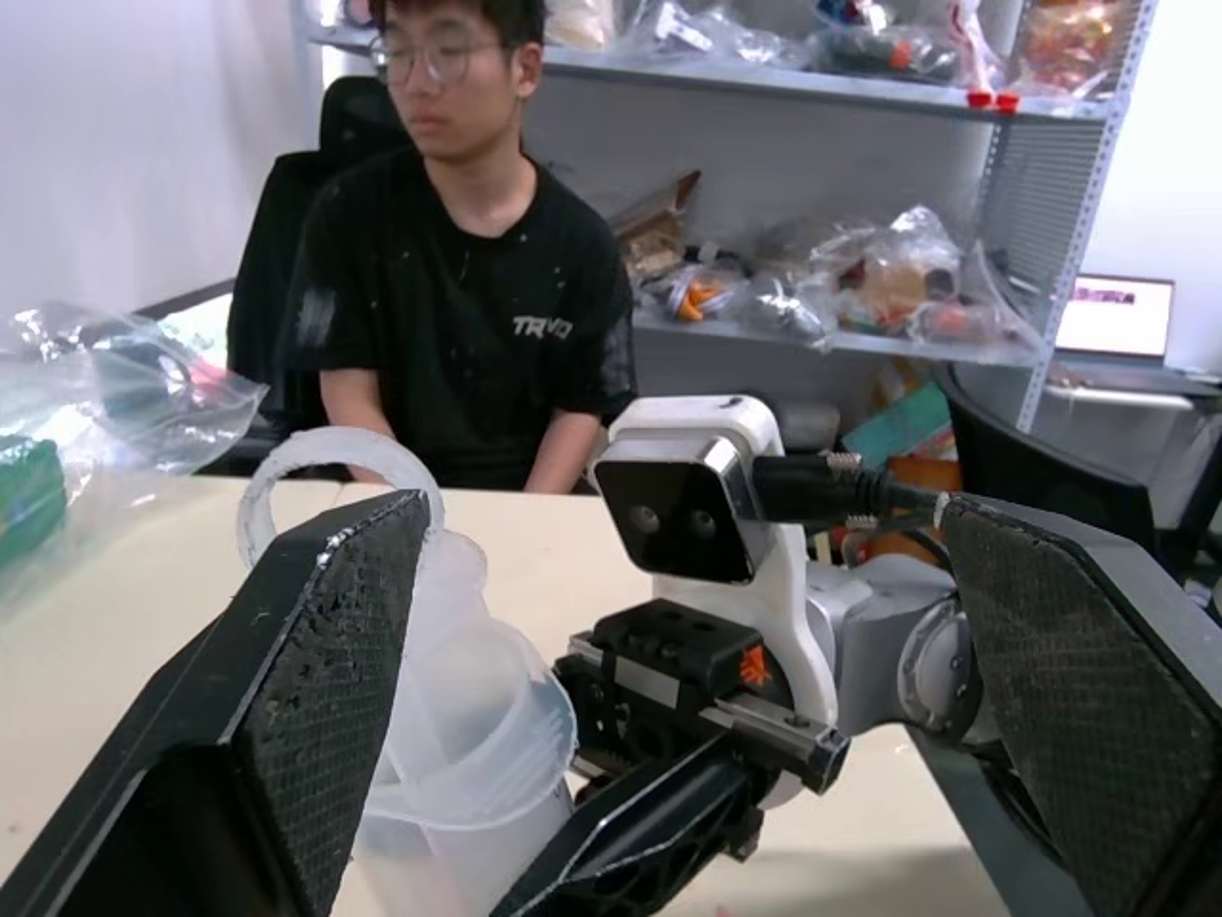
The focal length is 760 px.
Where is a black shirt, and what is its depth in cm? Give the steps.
Location: (485, 335)
Edges: (386, 411), (562, 185)
Size in pixels = √((562 - 386)² + (411 - 185)²) = 286 px
Actual size ≈ 35.8 cm
Distance from the camera = focal length · actual size / size in pixels = 760 · 35.8 / 286 = 95.1 cm
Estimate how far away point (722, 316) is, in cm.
147.1
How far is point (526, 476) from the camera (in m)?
0.99
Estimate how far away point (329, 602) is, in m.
0.07
